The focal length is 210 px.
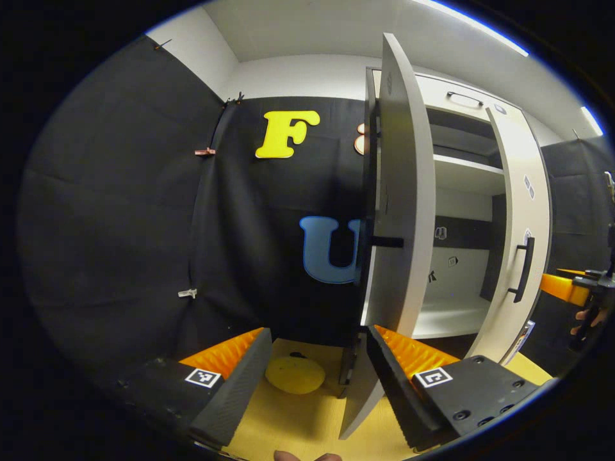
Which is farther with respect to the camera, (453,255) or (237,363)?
(453,255)

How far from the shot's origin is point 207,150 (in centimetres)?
79.7

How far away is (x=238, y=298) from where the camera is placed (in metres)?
0.895

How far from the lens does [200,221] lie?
0.835 metres

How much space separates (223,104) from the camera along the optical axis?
84.8cm

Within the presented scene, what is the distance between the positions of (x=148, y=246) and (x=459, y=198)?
3.713 feet

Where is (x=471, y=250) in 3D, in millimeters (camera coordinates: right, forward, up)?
(563, 536, -77)

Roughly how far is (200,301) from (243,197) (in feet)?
1.995

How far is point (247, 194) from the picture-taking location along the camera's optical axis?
0.890 metres

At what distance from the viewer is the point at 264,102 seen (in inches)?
35.49

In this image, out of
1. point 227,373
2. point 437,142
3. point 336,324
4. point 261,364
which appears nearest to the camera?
point 227,373

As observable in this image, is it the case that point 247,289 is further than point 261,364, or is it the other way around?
point 247,289

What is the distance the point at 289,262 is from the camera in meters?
0.899

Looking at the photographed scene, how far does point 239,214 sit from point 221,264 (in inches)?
10.70

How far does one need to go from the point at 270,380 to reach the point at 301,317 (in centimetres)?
40.4

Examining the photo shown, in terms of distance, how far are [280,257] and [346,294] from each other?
0.347 meters

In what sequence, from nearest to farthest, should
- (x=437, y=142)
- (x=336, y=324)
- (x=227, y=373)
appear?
(x=227, y=373) < (x=437, y=142) < (x=336, y=324)

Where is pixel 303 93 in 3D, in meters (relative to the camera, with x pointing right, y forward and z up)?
(-0.038, 0.899, 0.868)

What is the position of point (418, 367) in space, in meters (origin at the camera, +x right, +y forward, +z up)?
(0.056, 0.071, -0.081)

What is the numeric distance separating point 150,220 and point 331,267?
0.781 meters

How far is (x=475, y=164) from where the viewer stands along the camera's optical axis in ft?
1.105

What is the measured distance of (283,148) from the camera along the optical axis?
896mm

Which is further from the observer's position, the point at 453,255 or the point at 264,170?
the point at 264,170
